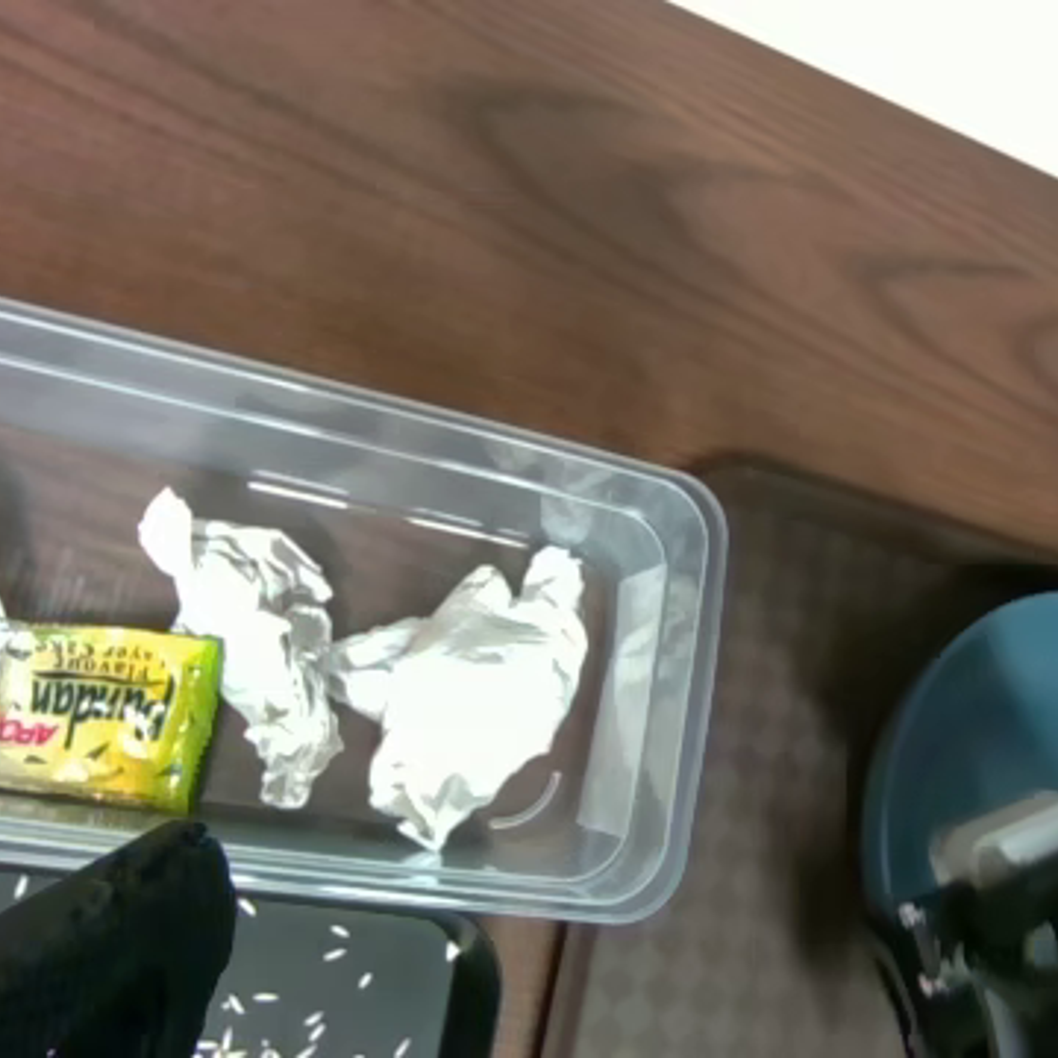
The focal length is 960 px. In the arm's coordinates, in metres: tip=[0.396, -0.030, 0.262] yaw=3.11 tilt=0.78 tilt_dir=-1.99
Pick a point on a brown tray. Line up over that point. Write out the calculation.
Brown tray: pixel (733, 974)
Where the gripper would land: (409, 801)
Error right in the image ≈ 0.128 m
Error up in the image ≈ -0.065 m
Image right, in the arm's axes = (cos(yaw), sin(yaw)) = (cos(3.11), sin(3.11)) = (-1.000, 0.032)
Image up, in the arm's axes = (-sin(yaw), cos(yaw)) = (-0.032, -1.000)
Move = error right × image right + error up × image up = 0.128 × (-1.000, 0.032) + (-0.065) × (-0.032, -1.000) = (-0.126, 0.069) m
Goal = tip + move = (0.396, -0.030) + (-0.126, 0.069) = (0.270, 0.039) m
Distance to move = √((-0.126)² + 0.069²) = 0.144 m
Lined up before moving (within 0.02 m)? 0.144 ≥ 0.02, so no
